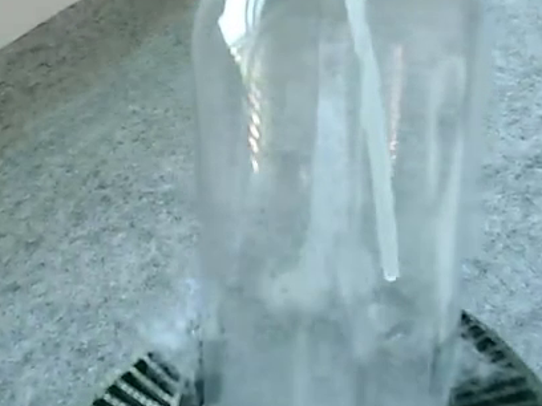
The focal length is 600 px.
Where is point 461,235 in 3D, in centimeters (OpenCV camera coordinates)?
(7.8, 1.3, 24.9)

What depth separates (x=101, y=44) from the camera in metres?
0.436

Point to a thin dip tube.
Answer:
(369, 116)

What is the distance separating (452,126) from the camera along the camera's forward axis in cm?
28.3

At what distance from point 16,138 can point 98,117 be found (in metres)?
0.053

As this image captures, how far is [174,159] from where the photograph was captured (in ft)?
1.045

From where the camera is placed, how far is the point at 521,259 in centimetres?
23.8

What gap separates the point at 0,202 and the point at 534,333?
0.268 metres

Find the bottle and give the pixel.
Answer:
(334, 182)

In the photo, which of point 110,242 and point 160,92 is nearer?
point 110,242

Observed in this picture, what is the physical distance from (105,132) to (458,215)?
0.684ft

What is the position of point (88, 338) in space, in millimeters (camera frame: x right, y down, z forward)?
(-76, 57, 245)

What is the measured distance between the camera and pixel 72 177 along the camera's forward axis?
12.93 inches

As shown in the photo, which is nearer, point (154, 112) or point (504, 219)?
point (504, 219)

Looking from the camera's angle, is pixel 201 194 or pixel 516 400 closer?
pixel 516 400

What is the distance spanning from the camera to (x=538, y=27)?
35.2 centimetres

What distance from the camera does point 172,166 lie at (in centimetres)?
31.6

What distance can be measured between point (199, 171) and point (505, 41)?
0.188 meters

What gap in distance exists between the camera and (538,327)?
216mm
